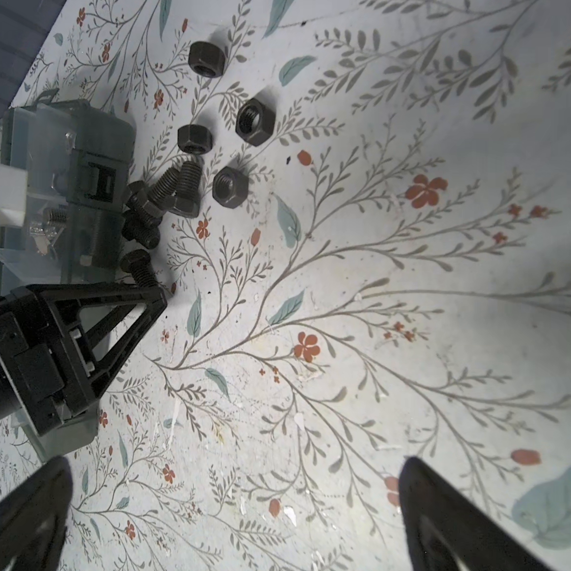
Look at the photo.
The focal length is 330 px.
Q1. Quick check: fingertips to the dark grey screw at (136, 260), along the approach axis, how far? Measure in cm. Just the number.
A1. 18.4

Q2. What lateral correction lines the TCP up with the dark grey screw at (136, 260)? Measure in cm.
A2. left 7.7

